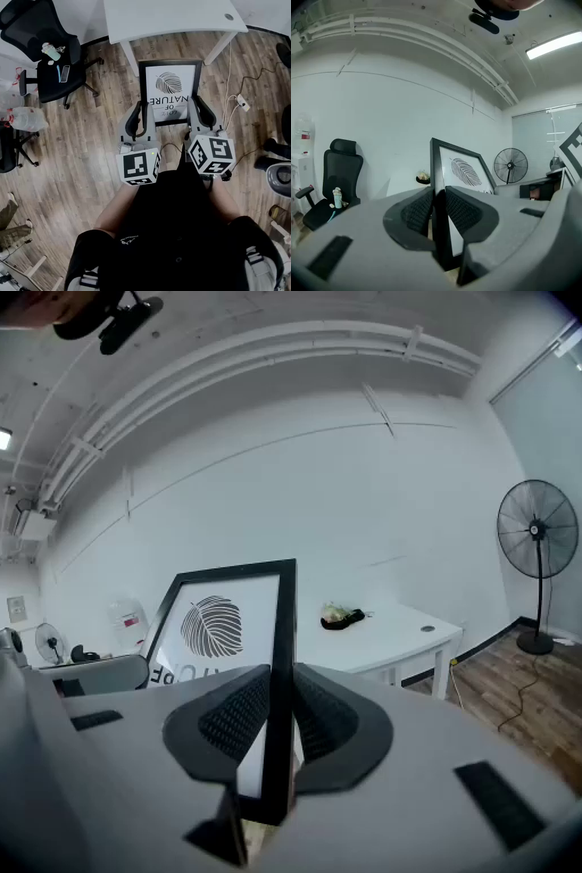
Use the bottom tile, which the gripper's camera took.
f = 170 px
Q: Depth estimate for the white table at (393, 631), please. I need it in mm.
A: Approx. 804 mm.
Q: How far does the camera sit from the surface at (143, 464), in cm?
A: Approx. 121.4 cm.
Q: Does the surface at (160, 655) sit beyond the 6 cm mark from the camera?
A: Yes.
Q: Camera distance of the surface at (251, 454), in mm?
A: Approx. 1148 mm.
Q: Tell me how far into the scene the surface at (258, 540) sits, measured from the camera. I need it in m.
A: Approx. 1.201 m.
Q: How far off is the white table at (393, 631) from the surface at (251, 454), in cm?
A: Approx. 154.9 cm.
